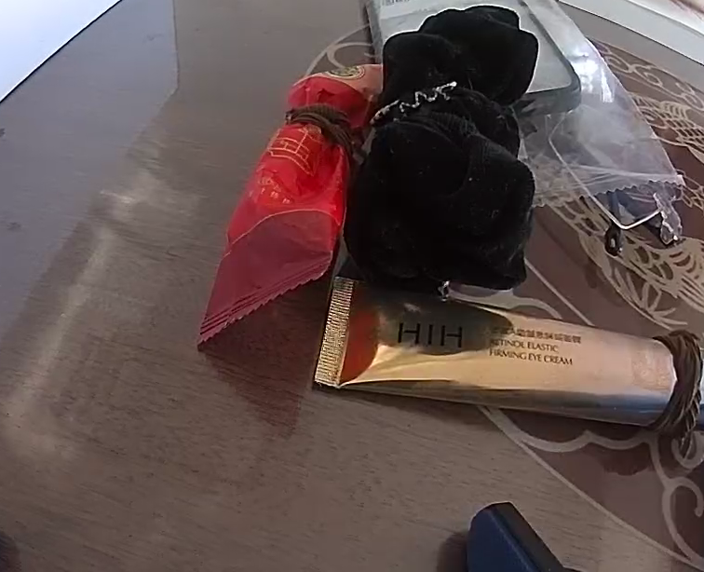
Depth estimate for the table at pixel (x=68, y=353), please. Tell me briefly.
13.0cm, roughly.
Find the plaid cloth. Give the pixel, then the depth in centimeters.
I can't tell, because I don't see any plaid cloth.
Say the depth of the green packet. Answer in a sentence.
This photo doesn't show any green packet.
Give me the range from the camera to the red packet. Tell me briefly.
Around 12.8cm.
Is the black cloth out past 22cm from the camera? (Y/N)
N
